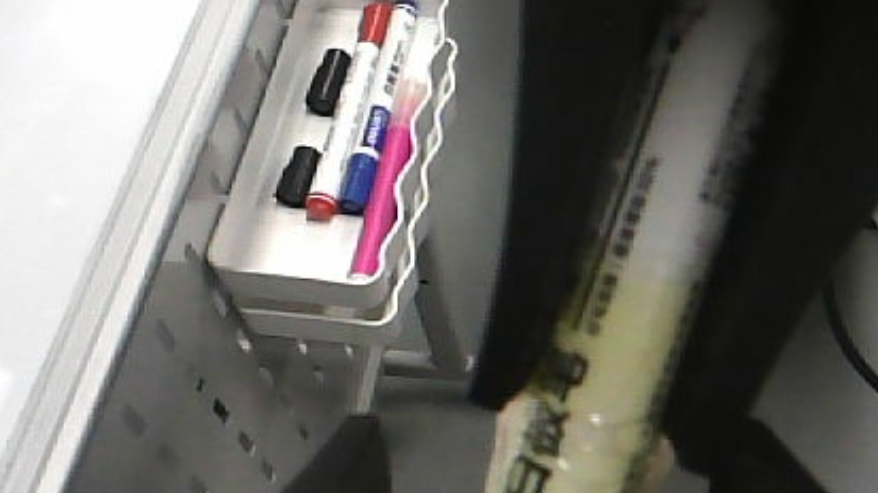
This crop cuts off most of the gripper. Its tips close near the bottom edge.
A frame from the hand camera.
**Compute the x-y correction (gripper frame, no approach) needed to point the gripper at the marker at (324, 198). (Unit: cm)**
10.9 cm to the left; 11.8 cm down

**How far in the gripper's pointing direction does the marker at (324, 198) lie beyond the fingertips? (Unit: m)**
approximately 0.404 m

